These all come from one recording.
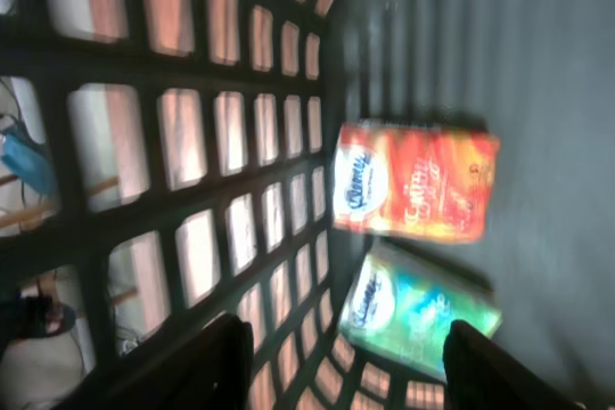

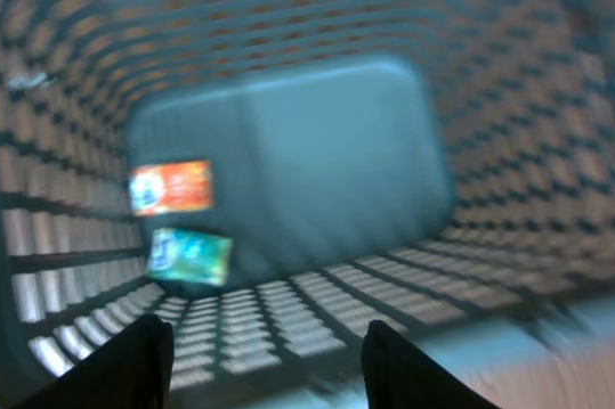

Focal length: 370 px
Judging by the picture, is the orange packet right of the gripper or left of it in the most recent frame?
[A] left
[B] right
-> A
